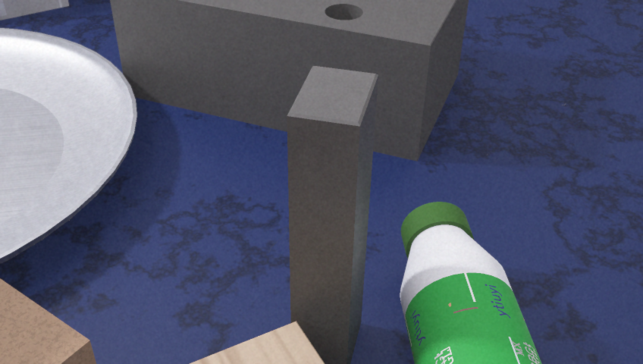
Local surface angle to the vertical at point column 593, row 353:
90 deg
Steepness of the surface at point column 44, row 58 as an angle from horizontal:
25 deg
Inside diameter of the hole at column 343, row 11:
21 millimeters
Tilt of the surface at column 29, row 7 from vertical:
0 deg
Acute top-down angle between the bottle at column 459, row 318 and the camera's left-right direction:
85 deg
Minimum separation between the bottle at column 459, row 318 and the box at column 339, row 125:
15 millimeters
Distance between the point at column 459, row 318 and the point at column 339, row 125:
89 millimeters
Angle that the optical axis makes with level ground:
38 deg
